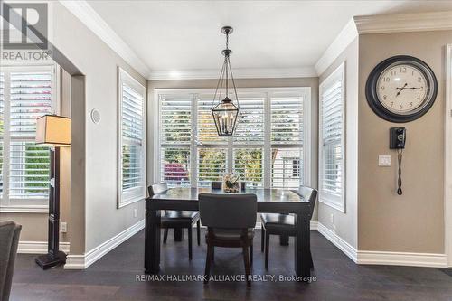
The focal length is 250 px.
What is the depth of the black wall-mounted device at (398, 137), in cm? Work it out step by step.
Edges: (397, 127), (397, 149)
Actual size: about 25.0 cm
Apparent size = 149 - 127 = 22 px
Depth = focal length * actual size / apparent size = 250 * 25.0 / 22 = 284.1 cm
